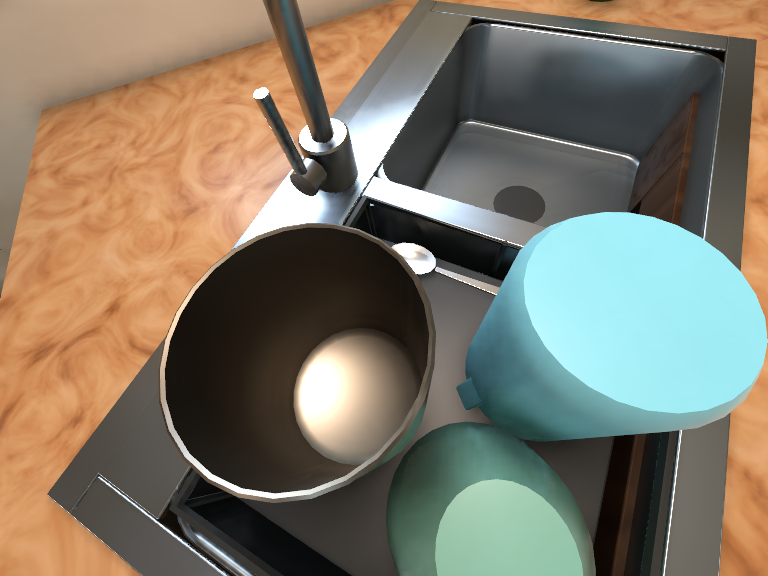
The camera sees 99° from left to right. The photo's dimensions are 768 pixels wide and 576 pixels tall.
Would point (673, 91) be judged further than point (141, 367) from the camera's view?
Yes

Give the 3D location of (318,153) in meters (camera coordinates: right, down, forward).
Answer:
(-0.063, -0.129, 0.316)

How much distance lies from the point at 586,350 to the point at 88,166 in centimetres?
59.1

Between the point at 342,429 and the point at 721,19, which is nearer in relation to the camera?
the point at 342,429

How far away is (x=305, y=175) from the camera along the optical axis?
0.313 m

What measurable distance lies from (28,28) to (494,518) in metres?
0.737

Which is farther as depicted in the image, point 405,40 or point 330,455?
point 405,40

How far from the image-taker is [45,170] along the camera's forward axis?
44.1 centimetres

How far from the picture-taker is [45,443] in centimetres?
28.2

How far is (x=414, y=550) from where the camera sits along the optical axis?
18.3 cm

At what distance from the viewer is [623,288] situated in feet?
0.489

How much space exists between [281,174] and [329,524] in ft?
1.170

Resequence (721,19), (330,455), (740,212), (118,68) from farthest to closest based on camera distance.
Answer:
(118,68), (721,19), (740,212), (330,455)

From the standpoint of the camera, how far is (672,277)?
0.489ft

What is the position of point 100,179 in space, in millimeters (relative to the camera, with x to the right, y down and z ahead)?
(-363, -139, 421)

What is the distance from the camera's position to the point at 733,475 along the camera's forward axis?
0.224 metres

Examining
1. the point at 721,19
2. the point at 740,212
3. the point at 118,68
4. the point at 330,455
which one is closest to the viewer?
the point at 330,455

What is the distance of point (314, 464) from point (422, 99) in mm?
424

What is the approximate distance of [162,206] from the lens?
389mm

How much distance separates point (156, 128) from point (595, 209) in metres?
0.653

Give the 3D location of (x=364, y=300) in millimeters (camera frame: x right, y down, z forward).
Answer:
(-15, 10, 257)

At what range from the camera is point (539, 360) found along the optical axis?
0.477 feet

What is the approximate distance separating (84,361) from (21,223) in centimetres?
23.5
